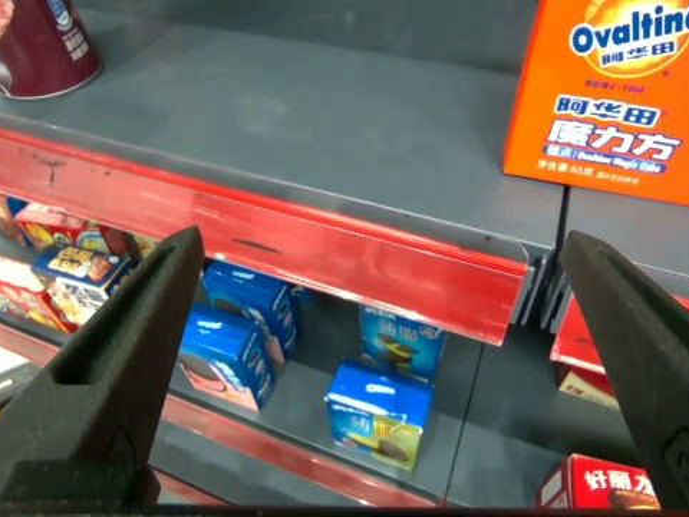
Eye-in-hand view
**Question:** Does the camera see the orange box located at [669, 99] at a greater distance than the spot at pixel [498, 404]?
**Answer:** no

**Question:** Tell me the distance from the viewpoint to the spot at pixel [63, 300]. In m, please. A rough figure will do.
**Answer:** I'd say 0.59 metres.

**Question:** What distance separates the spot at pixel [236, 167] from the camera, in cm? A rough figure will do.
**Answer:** Depth: 25 centimetres.

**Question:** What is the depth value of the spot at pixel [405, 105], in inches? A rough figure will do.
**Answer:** 11 inches or so.

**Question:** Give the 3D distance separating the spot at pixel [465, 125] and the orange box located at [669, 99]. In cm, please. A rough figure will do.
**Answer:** Looks like 10 centimetres.

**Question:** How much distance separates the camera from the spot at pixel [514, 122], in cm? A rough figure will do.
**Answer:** The spot at pixel [514, 122] sits about 21 centimetres away.

